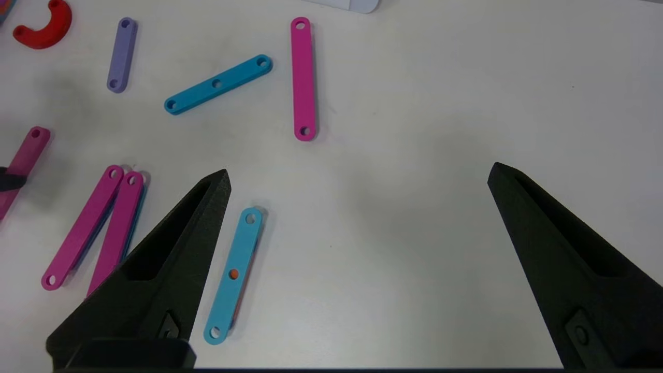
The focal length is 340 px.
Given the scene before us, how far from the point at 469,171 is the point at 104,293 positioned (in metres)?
0.287

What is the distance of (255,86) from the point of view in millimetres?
342

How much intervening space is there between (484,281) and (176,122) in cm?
32.8

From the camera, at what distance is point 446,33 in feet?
1.083

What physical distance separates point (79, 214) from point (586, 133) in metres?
0.486

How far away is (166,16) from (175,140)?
0.148 m

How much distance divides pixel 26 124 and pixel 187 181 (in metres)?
0.205

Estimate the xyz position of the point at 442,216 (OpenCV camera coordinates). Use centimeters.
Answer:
(9.6, 2.3, 29.6)

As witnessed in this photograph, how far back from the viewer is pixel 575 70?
0.310 metres

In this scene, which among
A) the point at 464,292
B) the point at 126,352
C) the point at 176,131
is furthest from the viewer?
the point at 176,131

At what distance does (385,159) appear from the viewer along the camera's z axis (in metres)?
0.312

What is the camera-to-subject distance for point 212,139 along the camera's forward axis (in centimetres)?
33.5

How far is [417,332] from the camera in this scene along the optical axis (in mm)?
278

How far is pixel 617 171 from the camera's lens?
0.946ft

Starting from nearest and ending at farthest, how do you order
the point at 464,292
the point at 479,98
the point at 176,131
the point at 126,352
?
the point at 126,352 < the point at 464,292 < the point at 479,98 < the point at 176,131

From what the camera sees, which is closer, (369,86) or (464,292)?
(464,292)

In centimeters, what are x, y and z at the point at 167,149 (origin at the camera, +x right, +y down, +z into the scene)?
(-16.8, -4.1, 33.9)

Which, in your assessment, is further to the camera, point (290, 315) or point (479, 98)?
point (479, 98)

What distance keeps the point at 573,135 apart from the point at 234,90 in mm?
323

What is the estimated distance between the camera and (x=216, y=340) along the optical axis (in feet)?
0.927

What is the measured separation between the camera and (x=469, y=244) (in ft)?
0.948

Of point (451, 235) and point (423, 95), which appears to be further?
point (423, 95)

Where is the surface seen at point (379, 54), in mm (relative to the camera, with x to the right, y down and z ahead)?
(45, -136, 334)
